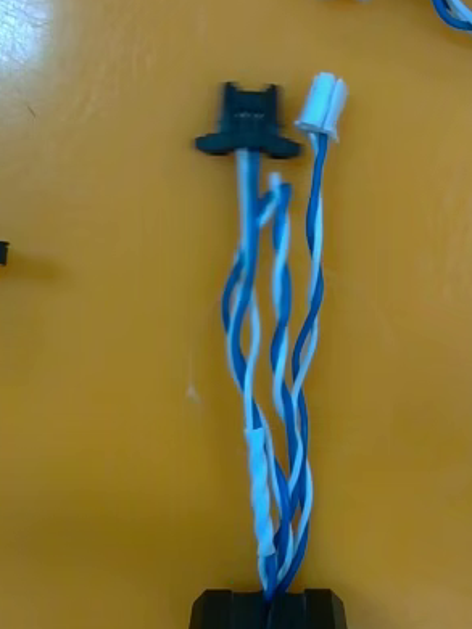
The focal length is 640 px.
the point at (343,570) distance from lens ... 10.2 centimeters
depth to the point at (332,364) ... 9.8 centimeters
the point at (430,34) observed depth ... 9.1 centimeters
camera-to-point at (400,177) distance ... 9.4 centimeters
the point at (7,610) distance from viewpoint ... 10.6 centimeters
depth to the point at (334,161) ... 9.4 centimeters
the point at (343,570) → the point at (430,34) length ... 8.4 centimeters
